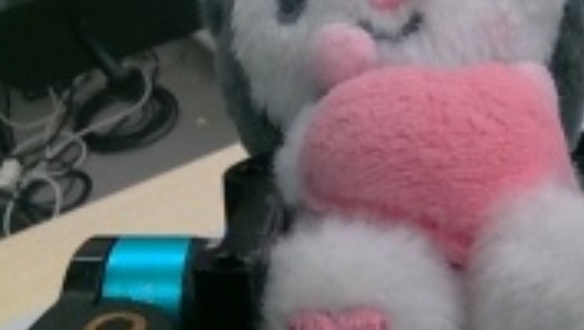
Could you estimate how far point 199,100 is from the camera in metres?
1.647

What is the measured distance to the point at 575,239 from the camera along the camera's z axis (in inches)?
2.31

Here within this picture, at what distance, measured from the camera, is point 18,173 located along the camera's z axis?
1.451 metres

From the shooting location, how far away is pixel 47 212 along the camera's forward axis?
139.8 cm

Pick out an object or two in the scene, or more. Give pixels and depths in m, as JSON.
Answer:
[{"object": "grey-and-white plush toy", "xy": [420, 160], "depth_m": 0.066}]

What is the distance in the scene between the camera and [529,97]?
7.2 centimetres

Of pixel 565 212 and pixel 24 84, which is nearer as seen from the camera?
pixel 565 212

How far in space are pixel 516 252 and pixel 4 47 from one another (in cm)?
16.8

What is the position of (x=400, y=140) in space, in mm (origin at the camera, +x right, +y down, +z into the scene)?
(10, -2, 67)

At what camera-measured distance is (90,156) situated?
5.019ft

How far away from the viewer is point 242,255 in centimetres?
7.7

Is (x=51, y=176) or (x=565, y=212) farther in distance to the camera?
(x=51, y=176)

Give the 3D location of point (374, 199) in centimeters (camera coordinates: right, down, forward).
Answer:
(0.8, 0.3, 6.6)

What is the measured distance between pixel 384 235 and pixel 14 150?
1582mm

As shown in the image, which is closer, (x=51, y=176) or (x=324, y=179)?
(x=324, y=179)

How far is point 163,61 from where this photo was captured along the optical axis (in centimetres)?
177.7

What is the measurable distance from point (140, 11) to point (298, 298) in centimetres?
15.3

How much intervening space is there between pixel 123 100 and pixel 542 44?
1.620m
